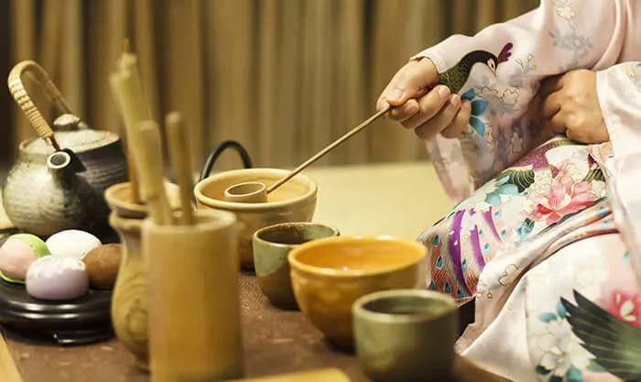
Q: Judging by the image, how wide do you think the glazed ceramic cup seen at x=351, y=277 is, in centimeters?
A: 11.2
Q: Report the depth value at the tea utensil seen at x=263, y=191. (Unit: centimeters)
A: 135.2
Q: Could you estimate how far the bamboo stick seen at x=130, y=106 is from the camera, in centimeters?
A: 100.0
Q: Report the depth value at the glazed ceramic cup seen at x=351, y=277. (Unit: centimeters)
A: 106.9
